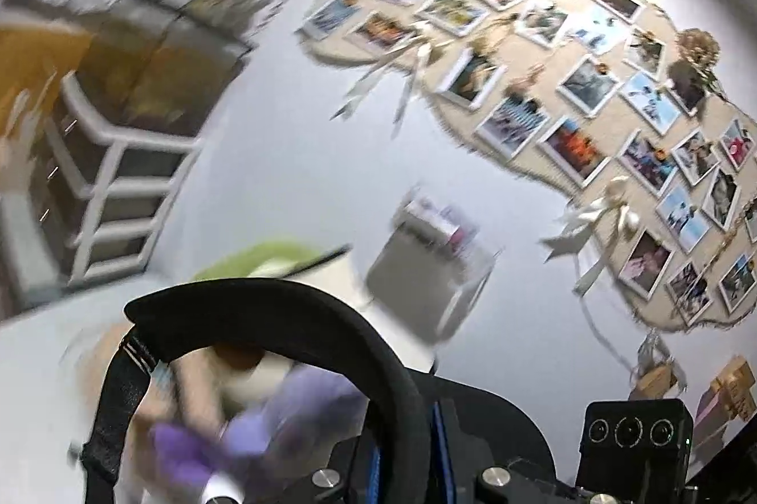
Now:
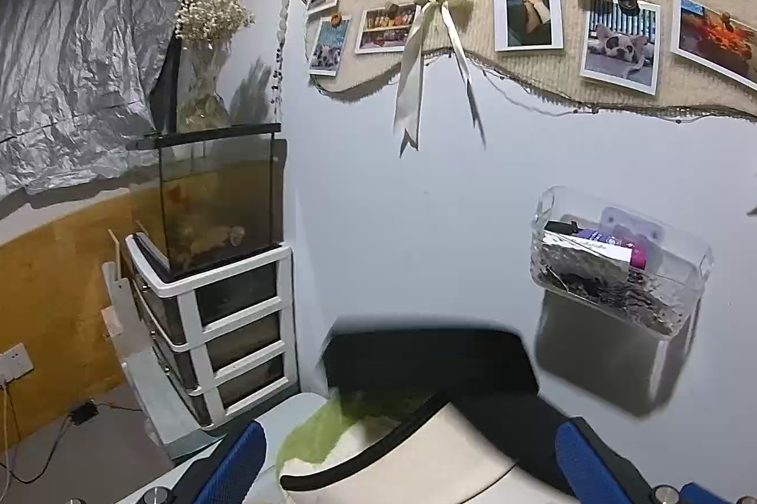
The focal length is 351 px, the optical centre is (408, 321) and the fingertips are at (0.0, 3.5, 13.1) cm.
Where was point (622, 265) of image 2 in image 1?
[446, 236]
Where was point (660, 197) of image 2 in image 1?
[487, 212]
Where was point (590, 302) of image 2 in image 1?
[420, 249]
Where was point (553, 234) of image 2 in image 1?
[412, 206]
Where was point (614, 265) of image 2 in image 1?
[442, 235]
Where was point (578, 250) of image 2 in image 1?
[423, 220]
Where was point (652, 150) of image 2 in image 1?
[493, 186]
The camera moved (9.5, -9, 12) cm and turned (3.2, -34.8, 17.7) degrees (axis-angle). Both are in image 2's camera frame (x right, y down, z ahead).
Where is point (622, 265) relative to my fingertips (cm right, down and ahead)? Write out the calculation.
Same point in image 1: (446, 236)
Lens distortion: significant, but it mostly cancels in the depth
Without the rotation = (446, 236) rotated by (-3.2, 34.8, -17.7) degrees = (668, 188)
Parallax in y = 188 − 265 = -77 px
Pixels from centre = 188 − 321 = -133 px
Depth = (focal length × move down − pixels from centre × move ahead) / parallax = (351 × (-9) − (-133) × 12) / (-77) = (-3159 − (-1596)) / (-77) = -1563 / (-77) = 20.3 cm
Right of the camera ≈ 14.5 cm
Down from the camera ≈ -3.8 cm
From the fingertips = (right, down, depth) − fingertips = (14.5, -3.8, 20.3) − (0.0, 3.5, 13.1) = (14.5, -7.3, 7.2) cm
Between the fingers? no
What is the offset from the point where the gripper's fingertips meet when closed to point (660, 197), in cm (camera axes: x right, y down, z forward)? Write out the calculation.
Same point in image 1: (487, 212)
Lens distortion: too large to triangulate
Depth ≈ 21.0 cm
Right of the camera ≈ 19.9 cm
Down from the camera ≈ -9.8 cm
From the fingertips = (right, down, depth) − fingertips = (19.9, -9.8, 21.0) − (0.0, 3.5, 13.1) = (19.9, -13.3, 7.9) cm
Between the fingers? no
